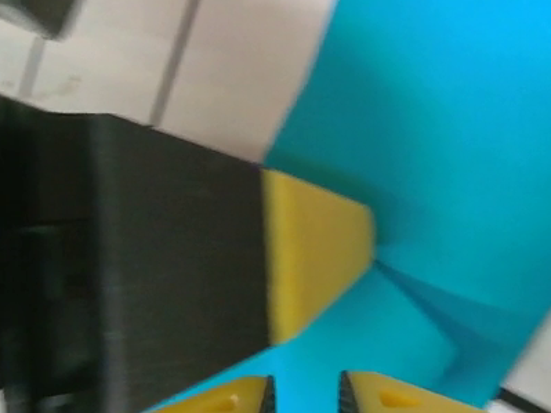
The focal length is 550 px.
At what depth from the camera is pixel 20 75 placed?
0.903ft

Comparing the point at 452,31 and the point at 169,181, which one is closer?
the point at 169,181

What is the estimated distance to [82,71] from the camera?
9.56 inches

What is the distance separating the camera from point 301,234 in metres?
0.11

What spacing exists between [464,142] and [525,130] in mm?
15

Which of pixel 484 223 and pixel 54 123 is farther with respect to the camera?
pixel 484 223

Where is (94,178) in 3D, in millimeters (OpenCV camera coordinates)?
(-33, -5, 101)

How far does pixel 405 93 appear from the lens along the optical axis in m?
0.15

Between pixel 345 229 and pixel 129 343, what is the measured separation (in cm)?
5.4

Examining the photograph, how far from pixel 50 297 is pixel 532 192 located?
10.7cm

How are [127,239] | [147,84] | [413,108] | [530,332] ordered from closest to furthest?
1. [127,239]
2. [530,332]
3. [413,108]
4. [147,84]

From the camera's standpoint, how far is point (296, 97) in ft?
0.56

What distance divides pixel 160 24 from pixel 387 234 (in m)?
0.13

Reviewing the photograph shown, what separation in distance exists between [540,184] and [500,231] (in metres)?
0.01

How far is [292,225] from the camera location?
4.37 inches

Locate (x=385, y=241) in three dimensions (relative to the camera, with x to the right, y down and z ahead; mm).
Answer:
(30, 9, 146)

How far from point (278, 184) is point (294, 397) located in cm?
7.7

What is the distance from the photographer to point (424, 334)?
138 mm

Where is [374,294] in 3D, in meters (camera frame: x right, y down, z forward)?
(0.027, 0.024, 0.147)

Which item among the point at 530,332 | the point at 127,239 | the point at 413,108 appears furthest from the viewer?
the point at 413,108

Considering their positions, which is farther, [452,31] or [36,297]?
[452,31]

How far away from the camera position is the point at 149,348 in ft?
0.33

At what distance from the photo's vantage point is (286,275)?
11.1 centimetres
